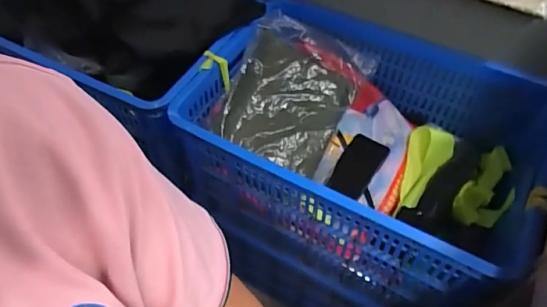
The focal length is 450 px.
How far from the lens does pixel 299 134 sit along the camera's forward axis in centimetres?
86.2

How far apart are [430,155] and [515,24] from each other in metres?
0.298

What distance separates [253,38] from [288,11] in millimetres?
99

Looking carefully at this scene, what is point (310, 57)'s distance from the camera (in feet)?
3.053

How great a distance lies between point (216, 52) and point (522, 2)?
525 mm

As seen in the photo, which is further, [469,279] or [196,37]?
[196,37]

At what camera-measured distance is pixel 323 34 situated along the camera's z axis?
945 mm

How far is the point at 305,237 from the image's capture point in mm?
859

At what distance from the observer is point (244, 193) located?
2.773 ft

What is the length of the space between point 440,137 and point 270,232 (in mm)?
394

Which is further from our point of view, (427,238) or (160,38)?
(160,38)

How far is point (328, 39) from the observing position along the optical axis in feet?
3.104

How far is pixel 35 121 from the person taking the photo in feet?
0.622

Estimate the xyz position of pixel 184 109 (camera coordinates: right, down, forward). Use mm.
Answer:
(-159, -78, 801)

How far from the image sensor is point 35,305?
19.1 cm

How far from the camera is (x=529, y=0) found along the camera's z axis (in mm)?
715

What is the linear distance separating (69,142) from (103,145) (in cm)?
1.8

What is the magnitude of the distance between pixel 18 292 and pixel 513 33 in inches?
32.07

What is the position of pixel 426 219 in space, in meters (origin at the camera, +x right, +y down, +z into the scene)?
(0.275, 0.118, 0.825)

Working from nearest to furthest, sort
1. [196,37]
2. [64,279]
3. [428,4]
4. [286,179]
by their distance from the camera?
[64,279] < [286,179] < [428,4] < [196,37]

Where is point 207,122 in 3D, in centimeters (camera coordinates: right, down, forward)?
(-12.8, -6.0, 87.4)

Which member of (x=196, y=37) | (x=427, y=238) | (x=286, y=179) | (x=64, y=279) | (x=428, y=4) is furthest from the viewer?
(x=196, y=37)

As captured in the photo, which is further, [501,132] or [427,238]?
[501,132]
